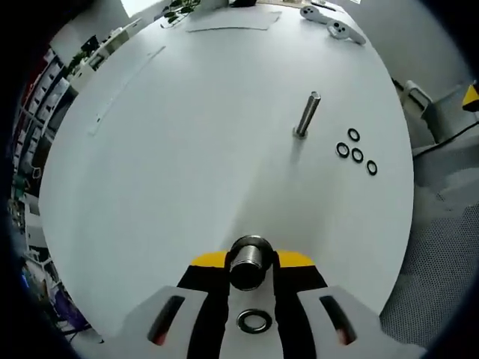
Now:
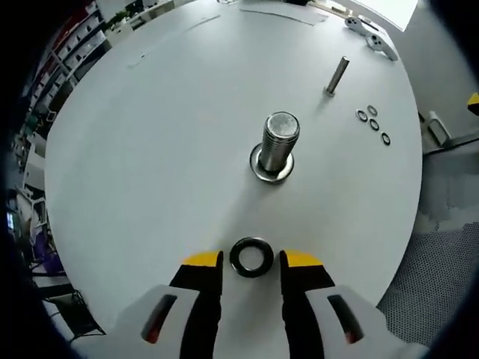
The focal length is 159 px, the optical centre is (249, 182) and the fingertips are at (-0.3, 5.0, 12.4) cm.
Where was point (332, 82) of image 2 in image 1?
[302, 124]
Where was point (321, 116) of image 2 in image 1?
[298, 165]
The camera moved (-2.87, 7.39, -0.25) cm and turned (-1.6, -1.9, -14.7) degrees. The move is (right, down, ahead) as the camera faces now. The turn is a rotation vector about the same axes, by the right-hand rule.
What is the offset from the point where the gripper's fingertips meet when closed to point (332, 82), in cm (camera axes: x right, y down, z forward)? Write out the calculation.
Same point in image 1: (302, 124)
Lens distortion: too large to triangulate
Estimated depth ≈ 14.2 cm
Right of the camera ≈ 9.9 cm
Down from the camera ≈ -11.9 cm
Offset = (right, down, depth) - fingertips = (9.9, -11.9, 14.2) - (-0.3, 5.0, 12.4) = (10.2, -16.9, 1.8) cm
Would the fingertips close on that exact spot? no
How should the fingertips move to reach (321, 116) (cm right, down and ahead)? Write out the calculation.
Same point in image 1: (298, 165)
Lens distortion: too large to triangulate
Estimated depth ≈ 15.4 cm
Right of the camera ≈ 8.1 cm
Down from the camera ≈ -7.4 cm
Offset = (right, down, depth) - fingertips = (8.1, -7.4, 15.4) - (-0.3, 5.0, 12.4) = (8.4, -12.4, 3.0) cm
Would the fingertips close on that exact spot? no
